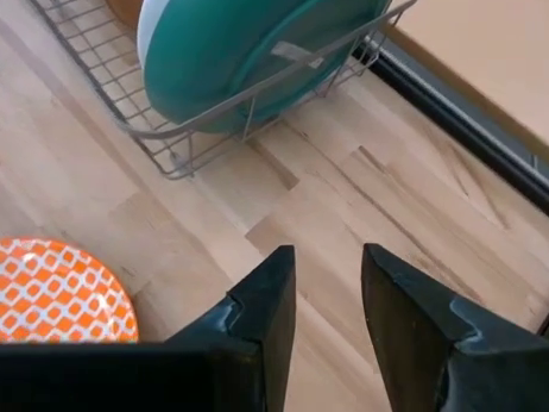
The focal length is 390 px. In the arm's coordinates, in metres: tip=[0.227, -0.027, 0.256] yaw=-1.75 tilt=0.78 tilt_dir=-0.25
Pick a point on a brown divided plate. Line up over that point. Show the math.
Brown divided plate: at (126, 0)
Spot straight below the gripper: (286, 334)
Error right in the picture ≈ -0.175 m
Error up in the picture ≈ 0.317 m
Picture right, in the arm's axes = (cos(yaw), sin(yaw)) = (cos(-1.75), sin(-1.75)) = (-0.178, -0.984)
Picture up, in the arm's axes = (-sin(yaw), cos(yaw)) = (0.984, -0.178)
Move = error right × picture right + error up × picture up = -0.175 × (-0.178, -0.984) + 0.317 × (0.984, -0.178) = (0.343, 0.116) m
Target = tip + move = (0.227, -0.027) + (0.343, 0.116) = (0.570, 0.089) m
Length of the move = √(0.343² + 0.116²) = 0.362 m
Lined up before the move (within 0.02 m)? 0.362 ≥ 0.02, so no
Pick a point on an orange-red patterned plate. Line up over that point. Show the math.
Orange-red patterned plate: at (18, 291)
Spot straight below the gripper: (286, 334)
Error right in the picture ≈ -0.239 m
Error up in the picture ≈ 0.031 m
Picture right, in the arm's axes = (cos(yaw), sin(yaw)) = (cos(-1.75), sin(-1.75)) = (-0.178, -0.984)
Picture up, in the arm's axes = (-sin(yaw), cos(yaw)) = (0.984, -0.178)
Move = error right × picture right + error up × picture up = -0.239 × (-0.178, -0.984) + 0.031 × (0.984, -0.178) = (0.073, 0.230) m
Target = tip + move = (0.227, -0.027) + (0.073, 0.230) = (0.300, 0.203) m
Length of the move = √(0.073² + 0.230²) = 0.241 m
Lined up before the move (within 0.02 m)? 0.241 ≥ 0.02, so no
